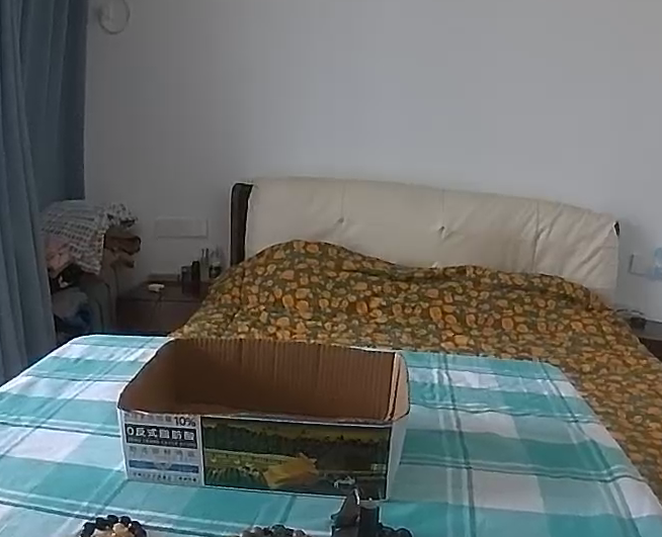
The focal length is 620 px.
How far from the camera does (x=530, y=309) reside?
7.846 ft

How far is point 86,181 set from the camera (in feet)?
9.619

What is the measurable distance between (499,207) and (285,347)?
206.8cm

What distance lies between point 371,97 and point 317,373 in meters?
2.192

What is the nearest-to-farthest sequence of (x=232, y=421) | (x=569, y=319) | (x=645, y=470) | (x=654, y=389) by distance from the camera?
(x=232, y=421) < (x=645, y=470) < (x=654, y=389) < (x=569, y=319)

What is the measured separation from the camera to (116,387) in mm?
839

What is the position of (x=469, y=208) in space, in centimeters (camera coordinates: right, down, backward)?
(58.5, -27.3, -263.4)

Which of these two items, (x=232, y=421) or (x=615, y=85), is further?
(x=615, y=85)

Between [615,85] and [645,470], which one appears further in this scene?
[615,85]

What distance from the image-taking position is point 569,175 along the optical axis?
2.711 meters

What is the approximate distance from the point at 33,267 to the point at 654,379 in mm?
2194

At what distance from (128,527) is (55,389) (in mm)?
405

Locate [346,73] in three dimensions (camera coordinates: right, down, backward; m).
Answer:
(0.078, -0.894, -2.730)

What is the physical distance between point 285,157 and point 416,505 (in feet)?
7.816

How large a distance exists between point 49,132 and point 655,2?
2.868 meters

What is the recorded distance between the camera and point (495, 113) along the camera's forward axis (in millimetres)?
2700

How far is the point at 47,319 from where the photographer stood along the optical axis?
2174mm

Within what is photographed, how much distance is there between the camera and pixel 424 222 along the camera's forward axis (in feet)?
8.656

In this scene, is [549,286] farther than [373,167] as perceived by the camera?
No

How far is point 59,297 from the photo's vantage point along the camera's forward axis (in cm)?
238.3

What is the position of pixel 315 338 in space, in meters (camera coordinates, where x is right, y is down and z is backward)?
(-0.053, 0.234, -2.079)

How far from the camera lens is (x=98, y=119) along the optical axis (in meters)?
2.873

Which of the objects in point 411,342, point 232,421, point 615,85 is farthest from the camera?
point 615,85
